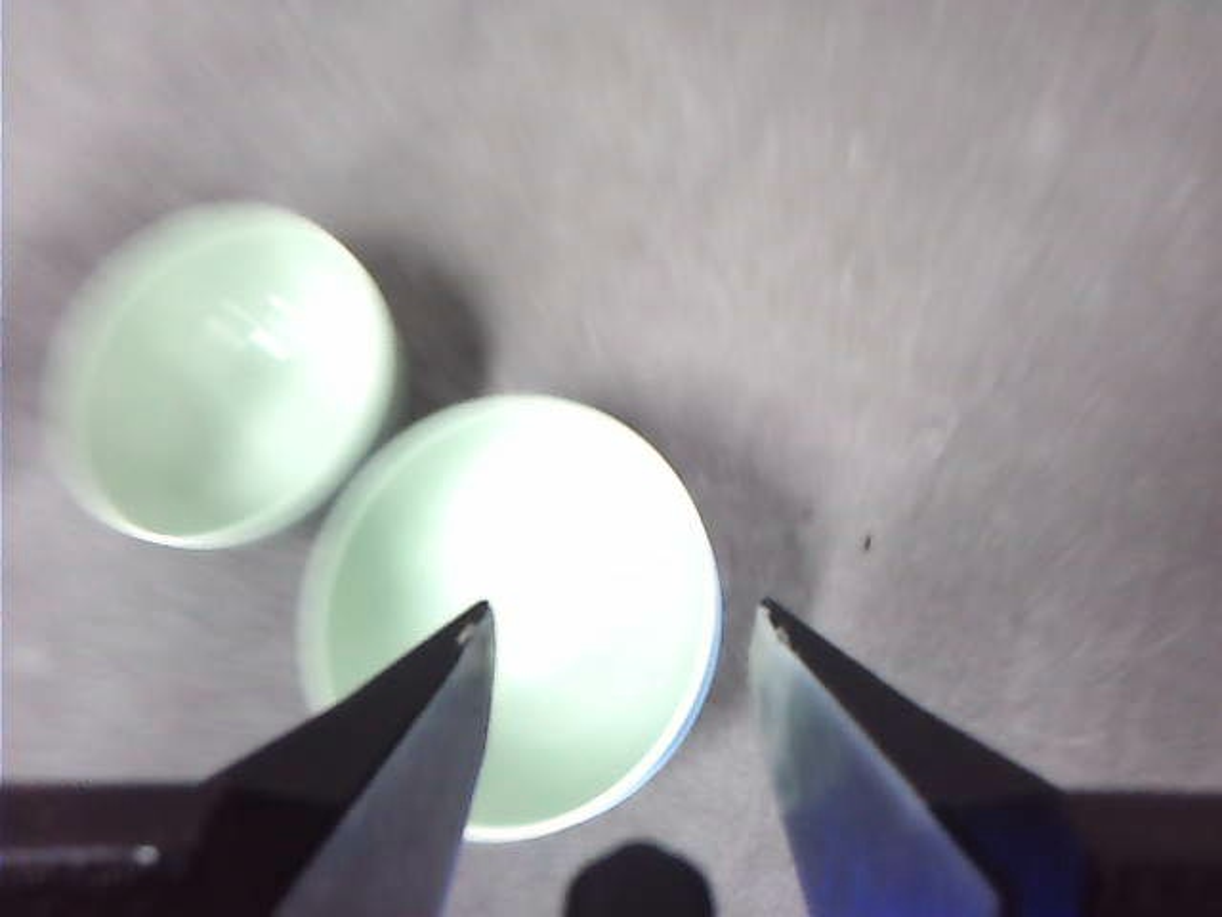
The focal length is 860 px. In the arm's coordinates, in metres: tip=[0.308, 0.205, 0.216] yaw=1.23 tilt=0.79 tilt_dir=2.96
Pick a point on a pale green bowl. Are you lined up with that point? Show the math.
Pale green bowl: at (512, 614)
Spot straight below the gripper: (705, 740)
Gap right in the picture: about -0.072 m
Gap up in the picture: about 0.044 m
Picture right, in the arm's axes = (cos(yaw), sin(yaw)) = (cos(1.23), sin(1.23)) = (0.334, 0.942)
Picture up, in the arm's axes = (-sin(yaw), cos(yaw)) = (-0.942, 0.334)
Move = gap right * picture right + gap up * picture up = -0.072 * (0.334, 0.942) + 0.044 * (-0.942, 0.334) = (-0.065, -0.053) m
Goal = tip + move = (0.308, 0.205) + (-0.065, -0.053) = (0.243, 0.152) m
Distance to move = sqrt((-0.065)^2 + (-0.053)^2) = 0.084 m
Lined up (within 0.02 m)? 0.084 >= 0.02, so no
